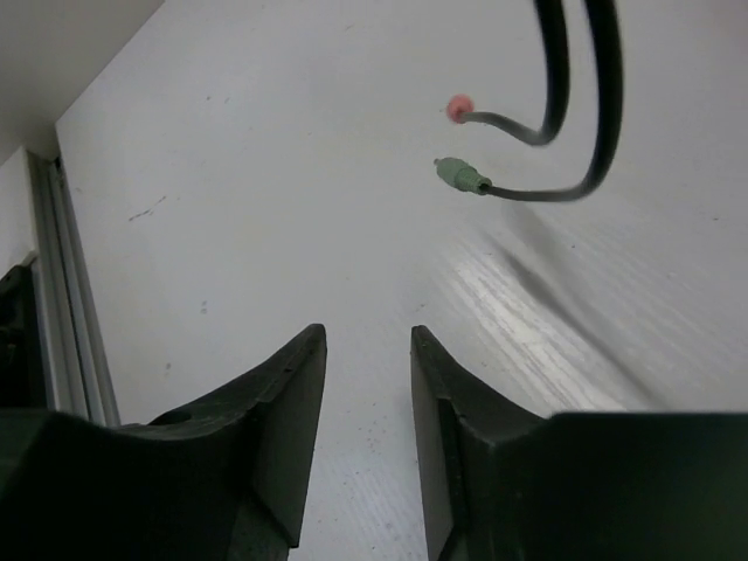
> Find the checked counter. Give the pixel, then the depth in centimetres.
No checked counter in view
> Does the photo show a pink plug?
Yes
